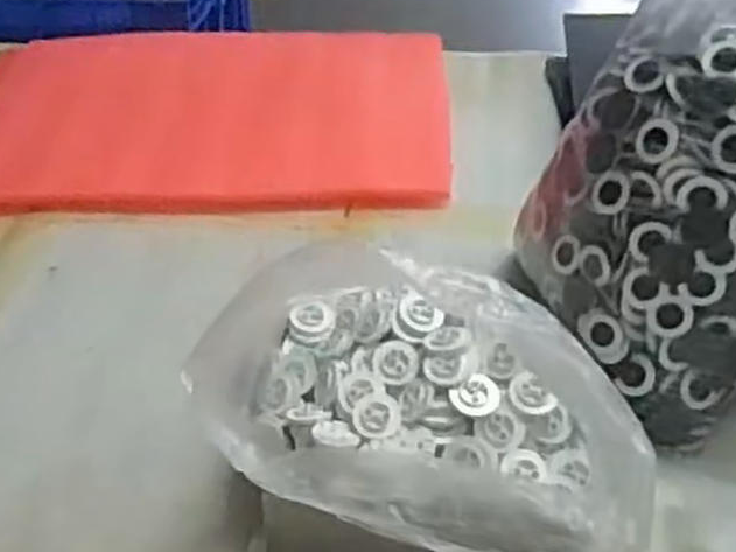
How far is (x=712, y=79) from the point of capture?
57.6 cm

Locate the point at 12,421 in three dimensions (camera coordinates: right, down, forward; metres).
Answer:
(-0.251, 0.103, 0.634)

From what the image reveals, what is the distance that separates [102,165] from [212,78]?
8.17 inches

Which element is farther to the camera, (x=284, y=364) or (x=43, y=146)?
(x=43, y=146)

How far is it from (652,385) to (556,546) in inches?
8.30

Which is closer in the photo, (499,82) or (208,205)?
(208,205)

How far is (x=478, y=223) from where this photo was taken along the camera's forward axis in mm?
820

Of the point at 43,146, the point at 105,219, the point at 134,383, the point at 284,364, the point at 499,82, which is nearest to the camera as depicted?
the point at 284,364

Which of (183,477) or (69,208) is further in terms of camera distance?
(69,208)

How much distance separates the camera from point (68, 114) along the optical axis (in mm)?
988

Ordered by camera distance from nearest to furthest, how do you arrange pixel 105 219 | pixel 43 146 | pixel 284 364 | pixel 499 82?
pixel 284 364 < pixel 105 219 < pixel 43 146 < pixel 499 82

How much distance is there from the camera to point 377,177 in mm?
899

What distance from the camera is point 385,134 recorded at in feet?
3.166

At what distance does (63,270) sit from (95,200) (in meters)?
0.114

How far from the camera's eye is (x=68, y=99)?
101.6cm

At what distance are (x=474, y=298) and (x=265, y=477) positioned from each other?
0.137 metres

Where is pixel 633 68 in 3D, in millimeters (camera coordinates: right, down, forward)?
(166, -130, 609)

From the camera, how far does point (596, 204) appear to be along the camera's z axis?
2.025ft

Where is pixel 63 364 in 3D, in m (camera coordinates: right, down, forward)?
(-0.233, 0.068, 0.691)

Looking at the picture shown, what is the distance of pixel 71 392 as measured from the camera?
665 mm

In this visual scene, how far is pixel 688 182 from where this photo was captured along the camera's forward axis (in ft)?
1.879

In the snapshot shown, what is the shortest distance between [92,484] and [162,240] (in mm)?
291

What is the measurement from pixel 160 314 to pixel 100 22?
63.4 centimetres
